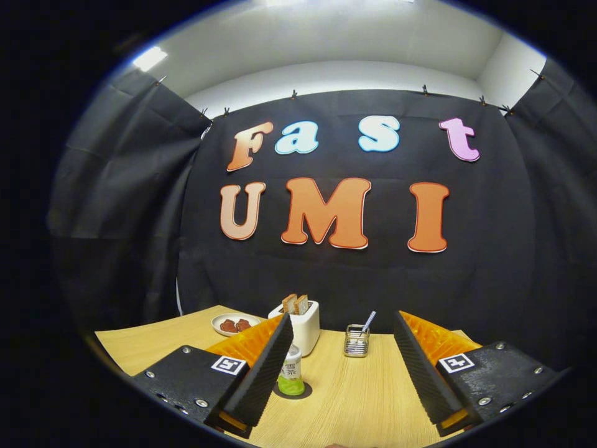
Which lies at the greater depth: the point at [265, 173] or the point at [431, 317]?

the point at [265, 173]

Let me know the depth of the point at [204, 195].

102 cm

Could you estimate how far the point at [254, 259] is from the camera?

83 cm

